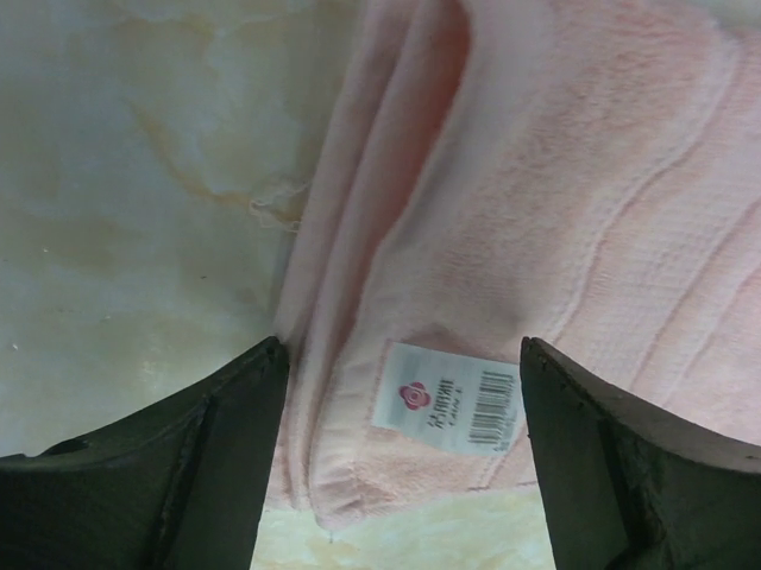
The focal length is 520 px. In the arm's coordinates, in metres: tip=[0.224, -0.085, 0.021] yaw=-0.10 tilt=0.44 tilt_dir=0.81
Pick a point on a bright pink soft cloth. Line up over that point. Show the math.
Bright pink soft cloth: at (605, 184)
Going straight down, the gripper lands at: (400, 347)
Offset right in the image ~ 0.061 m
Offset up in the image ~ 0.043 m
Image right, in the arm's axes = (cos(yaw), sin(yaw)) = (cos(-0.10), sin(-0.10)) = (0.995, -0.100)
Image up, in the arm's axes = (-sin(yaw), cos(yaw)) = (0.100, 0.995)
Move = offset right * image right + offset up * image up = 0.061 * (0.995, -0.100) + 0.043 * (0.100, 0.995) = (0.065, 0.037) m
Target = tip + move = (0.224, -0.085) + (0.065, 0.037) = (0.289, -0.048) m
Distance to move = sqrt(0.065**2 + 0.037**2) = 0.075 m
Lined up before moving (within 0.02 m)? 0.075 >= 0.02, so no
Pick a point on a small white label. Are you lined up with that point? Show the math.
Small white label: at (447, 403)
Going straight down, the gripper lands at: (400, 347)
Offset right in the image ~ 0.013 m
Offset up in the image ~ -0.019 m
Image right, in the arm's axes = (cos(yaw), sin(yaw)) = (cos(-0.10), sin(-0.10)) = (0.995, -0.100)
Image up, in the arm's axes = (-sin(yaw), cos(yaw)) = (0.100, 0.995)
Move = offset right * image right + offset up * image up = 0.013 * (0.995, -0.100) + (-0.019) * (0.100, 0.995) = (0.011, -0.020) m
Target = tip + move = (0.224, -0.085) + (0.011, -0.020) = (0.235, -0.105) m
Distance to move = sqrt(0.011**2 + (-0.020)**2) = 0.023 m
Lined up (within 0.02 m)? 0.023 >= 0.02, so no
